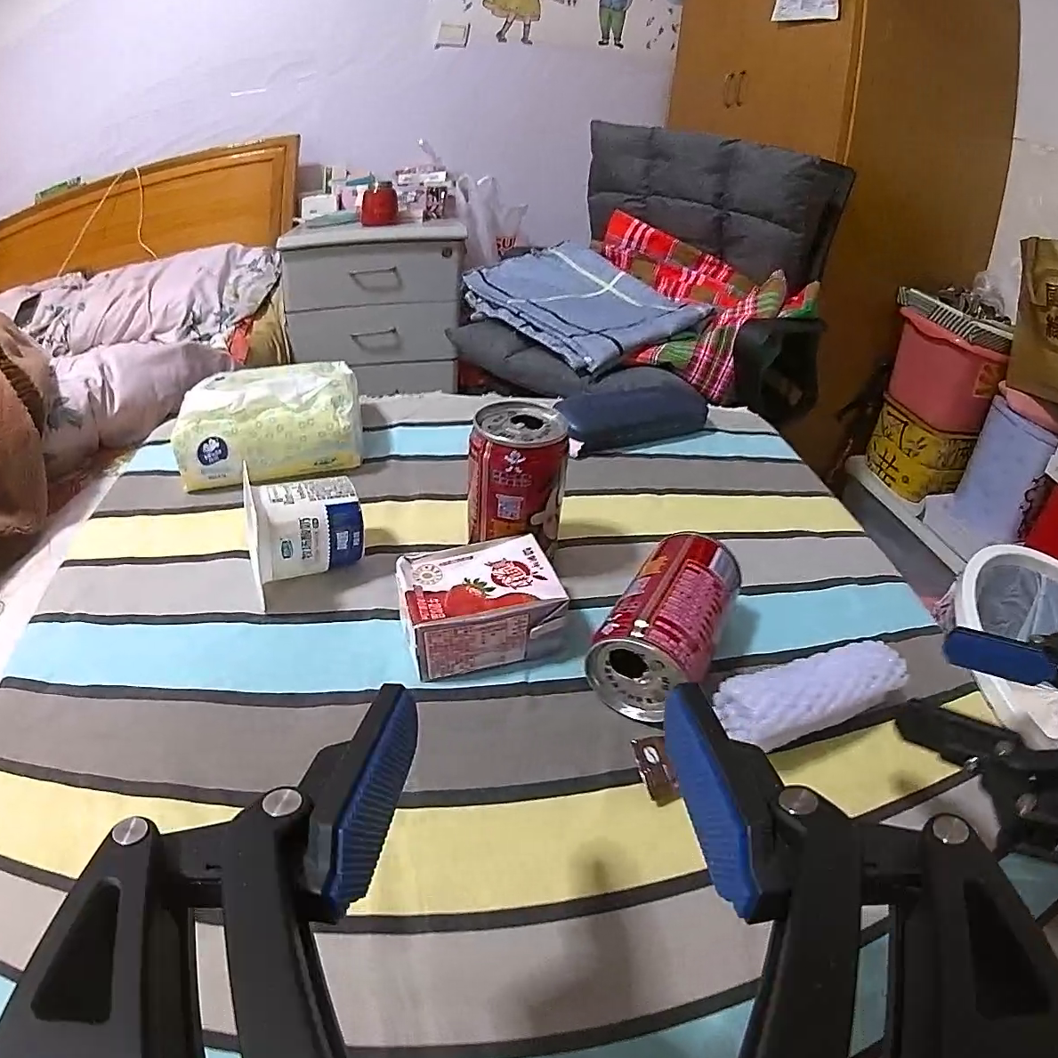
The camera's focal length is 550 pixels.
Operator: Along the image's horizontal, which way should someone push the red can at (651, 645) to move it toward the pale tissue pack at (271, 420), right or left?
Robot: left
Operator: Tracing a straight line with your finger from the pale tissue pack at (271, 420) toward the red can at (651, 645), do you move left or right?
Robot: right
